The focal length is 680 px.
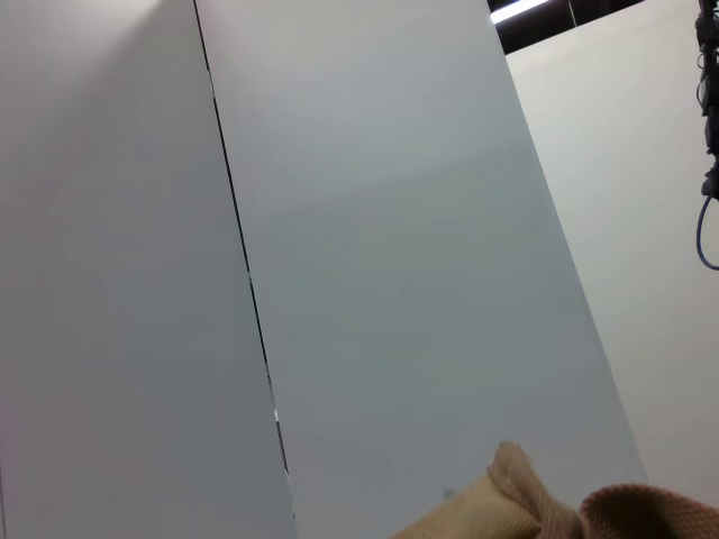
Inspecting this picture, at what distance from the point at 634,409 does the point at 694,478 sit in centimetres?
19.4

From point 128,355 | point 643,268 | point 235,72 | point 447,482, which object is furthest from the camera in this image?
point 643,268

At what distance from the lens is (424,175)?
895 millimetres

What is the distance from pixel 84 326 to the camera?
647 mm

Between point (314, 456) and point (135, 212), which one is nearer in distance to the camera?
point (135, 212)

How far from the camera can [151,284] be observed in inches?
29.67

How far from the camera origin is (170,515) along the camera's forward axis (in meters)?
0.68

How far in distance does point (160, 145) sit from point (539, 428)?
0.57 metres

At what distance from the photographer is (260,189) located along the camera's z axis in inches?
38.29

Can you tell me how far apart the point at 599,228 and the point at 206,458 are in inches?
50.76

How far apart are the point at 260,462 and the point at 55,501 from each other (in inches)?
12.70

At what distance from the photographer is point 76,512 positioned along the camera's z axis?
58.1 centimetres

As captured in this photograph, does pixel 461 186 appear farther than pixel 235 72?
No

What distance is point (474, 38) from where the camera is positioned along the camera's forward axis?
0.90 meters

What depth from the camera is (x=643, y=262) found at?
168.6 cm

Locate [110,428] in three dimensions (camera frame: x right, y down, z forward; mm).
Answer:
(-225, 146, 643)

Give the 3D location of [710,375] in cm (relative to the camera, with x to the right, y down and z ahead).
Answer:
(82.4, 23.8, 159.1)

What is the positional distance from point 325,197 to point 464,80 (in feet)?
0.78

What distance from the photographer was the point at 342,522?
34.09 inches

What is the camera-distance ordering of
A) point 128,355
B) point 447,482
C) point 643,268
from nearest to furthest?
point 128,355 → point 447,482 → point 643,268

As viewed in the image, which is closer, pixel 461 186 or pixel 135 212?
pixel 135 212

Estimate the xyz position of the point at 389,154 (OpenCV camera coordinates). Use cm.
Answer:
(5.0, -15.8, 91.4)

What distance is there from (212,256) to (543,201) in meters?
0.42
